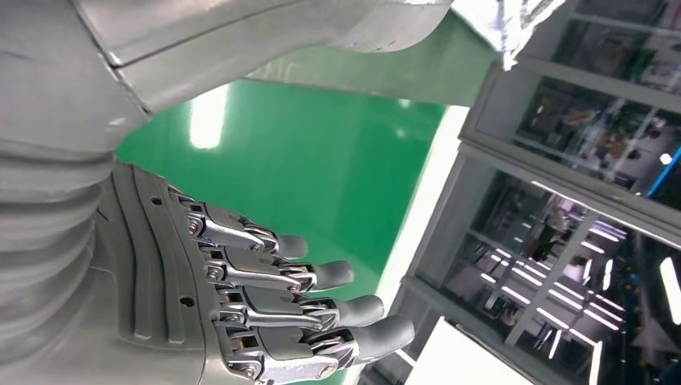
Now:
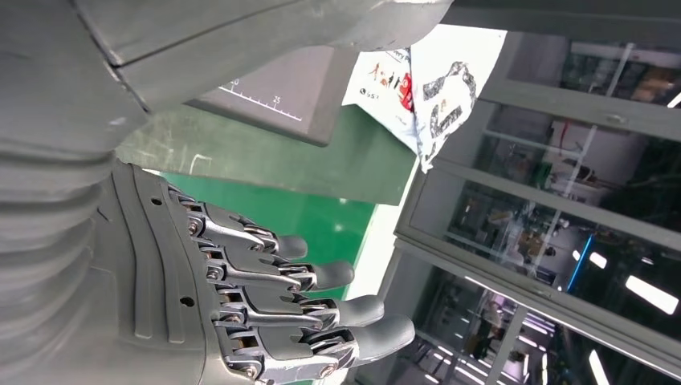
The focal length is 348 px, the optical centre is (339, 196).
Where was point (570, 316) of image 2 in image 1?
[648, 222]
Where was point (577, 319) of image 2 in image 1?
[656, 225]
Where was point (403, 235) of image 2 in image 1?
[468, 139]
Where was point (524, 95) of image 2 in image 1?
out of view
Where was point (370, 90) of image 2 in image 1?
out of view
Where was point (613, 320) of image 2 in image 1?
out of view
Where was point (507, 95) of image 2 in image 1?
out of view
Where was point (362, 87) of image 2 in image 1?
out of view
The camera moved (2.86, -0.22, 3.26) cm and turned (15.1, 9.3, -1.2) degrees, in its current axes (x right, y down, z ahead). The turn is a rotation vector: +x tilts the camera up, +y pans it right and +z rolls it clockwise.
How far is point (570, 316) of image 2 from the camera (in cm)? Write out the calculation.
Match in image 1: (648, 222)
Lens distortion: small
Without the rotation = (648, 222) rotated by (-15.1, -9.3, 1.2) degrees = (571, 315)
Shift in x = 571 − 570 = 1 px, too small to triangulate
Depth by eye ≈ 196.8 cm
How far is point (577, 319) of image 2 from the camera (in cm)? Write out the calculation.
Match in image 1: (656, 225)
Lens distortion: small
Without the rotation = (656, 225) rotated by (-15.1, -9.3, 1.2) degrees = (578, 318)
Shift in x = 578 − 577 = 1 px, too small to triangulate
Depth by eye ≈ 194.8 cm
